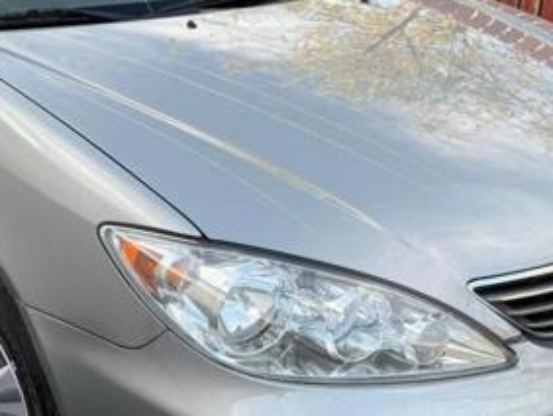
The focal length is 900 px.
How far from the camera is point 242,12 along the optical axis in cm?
264

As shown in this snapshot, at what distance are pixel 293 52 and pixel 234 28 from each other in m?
0.22

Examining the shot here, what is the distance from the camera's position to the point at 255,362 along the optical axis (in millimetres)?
1566

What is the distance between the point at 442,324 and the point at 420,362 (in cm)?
8

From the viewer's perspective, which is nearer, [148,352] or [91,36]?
[148,352]

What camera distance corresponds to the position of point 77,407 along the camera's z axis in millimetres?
1717

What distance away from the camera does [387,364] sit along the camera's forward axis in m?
1.60

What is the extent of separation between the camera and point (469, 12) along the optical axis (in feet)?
9.73

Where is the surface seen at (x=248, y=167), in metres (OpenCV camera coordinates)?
(-0.06, -0.08, 1.79)

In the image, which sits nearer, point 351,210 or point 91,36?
point 351,210

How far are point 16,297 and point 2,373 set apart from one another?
0.29 meters

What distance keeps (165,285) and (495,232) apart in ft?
2.11

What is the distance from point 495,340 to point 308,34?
3.79 feet

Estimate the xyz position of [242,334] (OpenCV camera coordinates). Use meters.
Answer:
(-0.06, 0.22, 1.58)

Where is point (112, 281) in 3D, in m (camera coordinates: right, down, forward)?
(-0.30, 0.14, 1.64)

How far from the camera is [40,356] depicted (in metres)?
1.78

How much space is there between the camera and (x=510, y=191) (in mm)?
1874

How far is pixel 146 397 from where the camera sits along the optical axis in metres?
1.59

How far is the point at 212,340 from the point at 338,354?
8.7 inches

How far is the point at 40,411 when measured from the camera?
1.84 m
